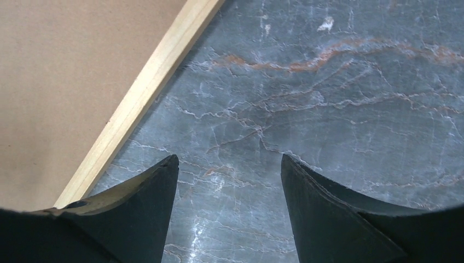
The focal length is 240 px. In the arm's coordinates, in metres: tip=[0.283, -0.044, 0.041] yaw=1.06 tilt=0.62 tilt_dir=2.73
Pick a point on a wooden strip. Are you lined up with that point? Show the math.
Wooden strip: at (198, 10)
Where the gripper would land if lowered vertically: (232, 142)
Gap right in the picture ≈ -0.022 m
Gap up in the picture ≈ 0.092 m
Picture right, in the arm's axes = (cos(yaw), sin(yaw)) = (cos(1.06), sin(1.06)) = (0.489, 0.872)
Picture up, in the arm's axes = (-sin(yaw), cos(yaw)) = (-0.872, 0.489)
Move = gap right × picture right + gap up × picture up = -0.022 × (0.489, 0.872) + 0.092 × (-0.872, 0.489) = (-0.091, 0.026) m
New position = tip + move = (0.283, -0.044) + (-0.091, 0.026) = (0.192, -0.018) m
Length of the move = √((-0.091)² + 0.026²) = 0.095 m
Lined up (within 0.02 m)? 0.095 ≥ 0.02, so no
